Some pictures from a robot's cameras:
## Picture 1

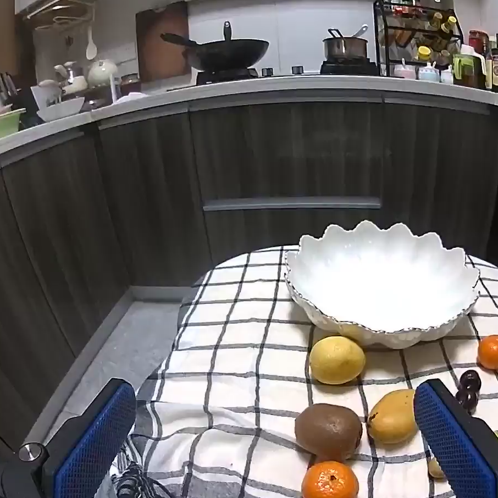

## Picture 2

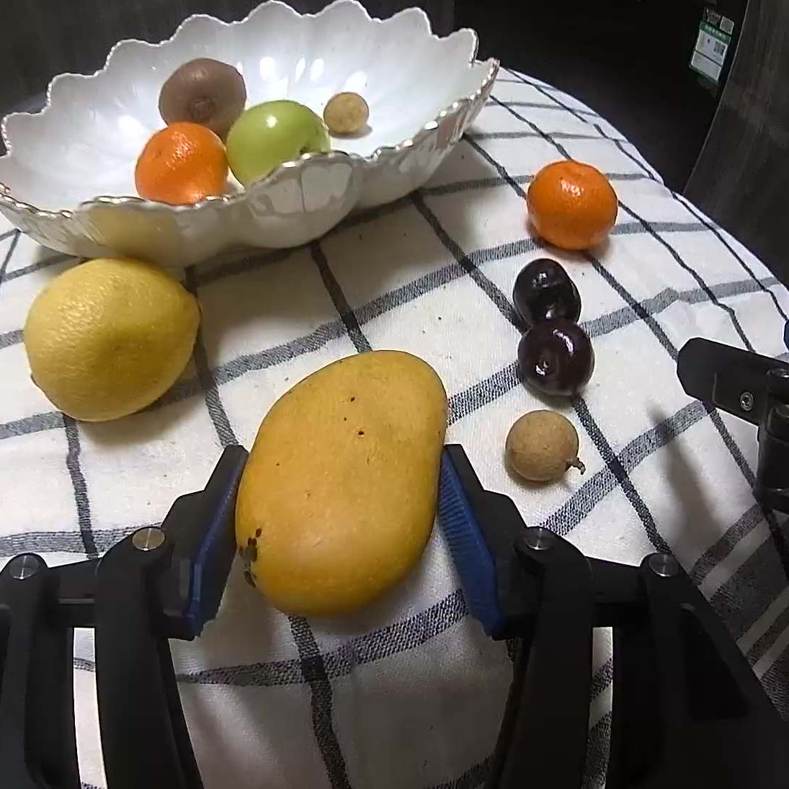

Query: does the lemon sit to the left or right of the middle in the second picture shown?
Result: Left
